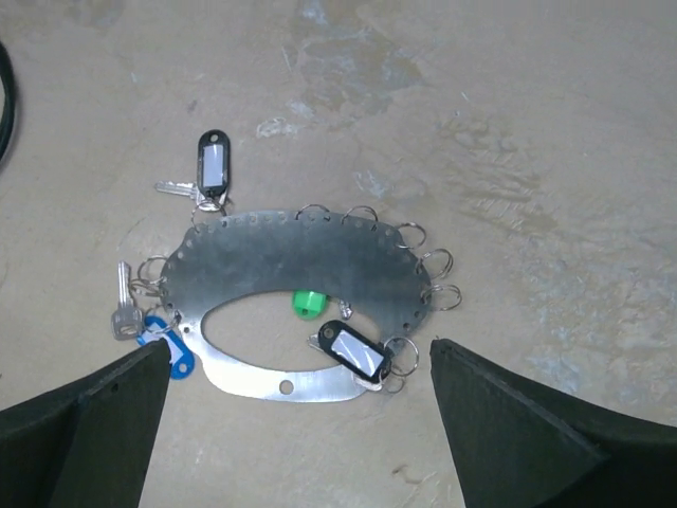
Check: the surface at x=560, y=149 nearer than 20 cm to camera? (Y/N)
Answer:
N
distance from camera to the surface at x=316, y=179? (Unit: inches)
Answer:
12 in
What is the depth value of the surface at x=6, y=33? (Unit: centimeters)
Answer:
34 cm
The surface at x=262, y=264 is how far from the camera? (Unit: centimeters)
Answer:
29 cm
